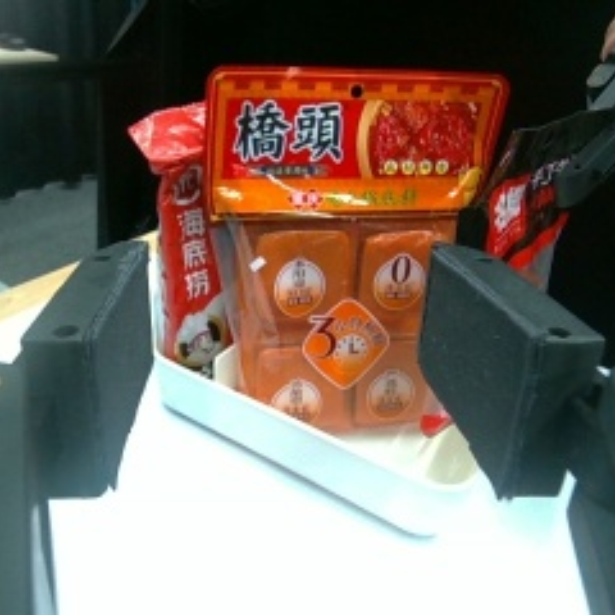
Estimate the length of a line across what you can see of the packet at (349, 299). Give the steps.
Physical size ≈ 23.0 cm
Edges: (345, 432), (357, 71)
Size in the image = √((357 − 345)² + (432 − 71)²) = 361 px
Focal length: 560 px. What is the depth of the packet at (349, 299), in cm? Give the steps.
Depth = focal length × physical size ÷ size in the image = 560 × 23.0 ÷ 361 = 35.7 cm
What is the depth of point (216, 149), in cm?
31.2
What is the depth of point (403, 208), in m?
0.347
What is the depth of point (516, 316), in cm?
8.2
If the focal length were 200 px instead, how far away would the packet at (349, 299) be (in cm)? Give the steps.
Depth = focal length × physical size ÷ size in the image = 200 × 23.0 ÷ 361 = 12.7 cm
